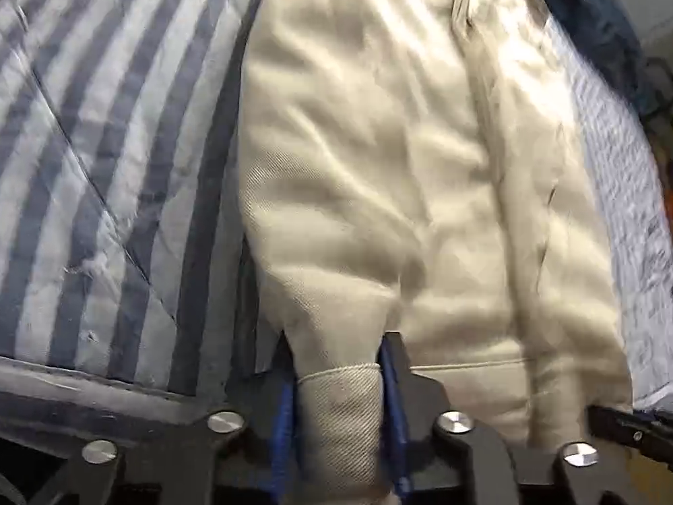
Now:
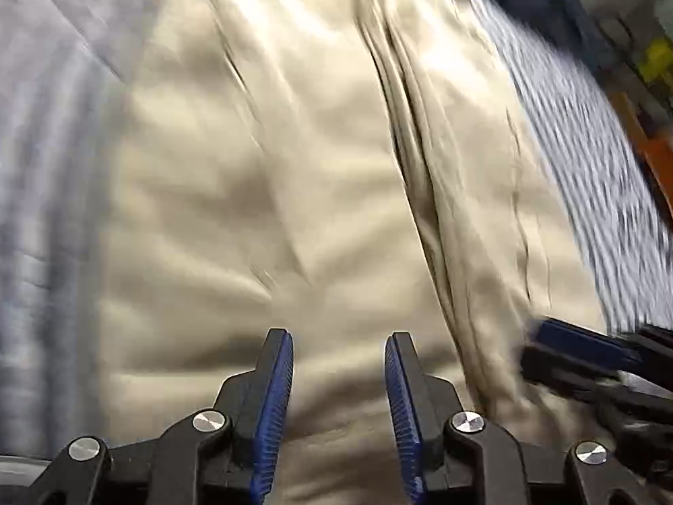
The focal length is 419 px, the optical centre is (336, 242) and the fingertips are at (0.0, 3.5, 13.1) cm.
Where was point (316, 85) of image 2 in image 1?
[422, 66]
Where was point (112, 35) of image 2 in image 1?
out of view
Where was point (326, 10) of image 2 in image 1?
out of view
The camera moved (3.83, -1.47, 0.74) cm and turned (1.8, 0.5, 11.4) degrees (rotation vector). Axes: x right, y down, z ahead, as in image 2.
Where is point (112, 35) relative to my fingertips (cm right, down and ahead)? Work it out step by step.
Match in image 1: out of view, so can't triangulate
Depth by eye ~ 19.0 cm
Right of the camera ~ -12.6 cm
Down from the camera ~ -11.7 cm
Offset = (right, down, depth) - fingertips = (-12.6, -11.7, 19.0) - (0.0, 3.5, 13.1) = (-12.6, -15.2, 5.9) cm
Would closing now pinch that exact spot? no
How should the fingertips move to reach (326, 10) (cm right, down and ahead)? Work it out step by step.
Match in image 1: out of view, so can't triangulate
Depth by eye ~ 26.4 cm
Right of the camera ~ -0.7 cm
Down from the camera ~ -16.4 cm
Offset = (right, down, depth) - fingertips = (-0.7, -16.4, 26.4) - (0.0, 3.5, 13.1) = (-0.7, -19.9, 13.3) cm
Would closing now pinch that exact spot? no
